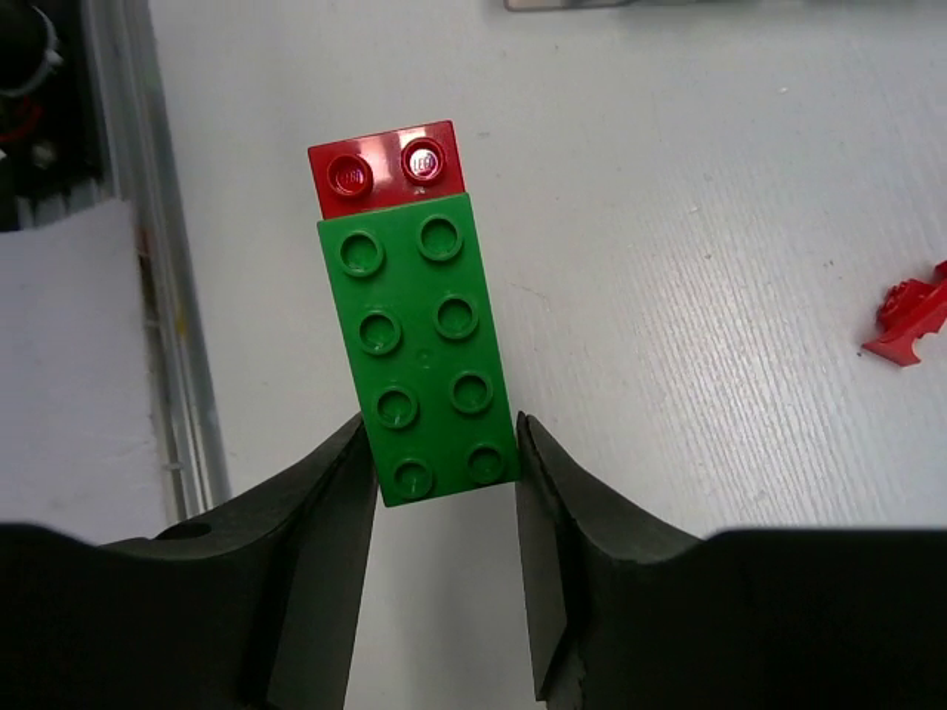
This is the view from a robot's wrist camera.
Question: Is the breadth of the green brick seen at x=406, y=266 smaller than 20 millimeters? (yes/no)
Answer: no

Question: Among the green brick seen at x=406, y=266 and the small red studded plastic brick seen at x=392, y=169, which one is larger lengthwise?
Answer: the green brick

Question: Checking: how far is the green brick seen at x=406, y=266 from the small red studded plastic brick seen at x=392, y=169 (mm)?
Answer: 22 millimeters

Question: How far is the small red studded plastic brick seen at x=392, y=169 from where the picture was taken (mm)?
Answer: 121 millimeters

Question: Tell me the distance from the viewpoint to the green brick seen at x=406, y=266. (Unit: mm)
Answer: 118 millimeters

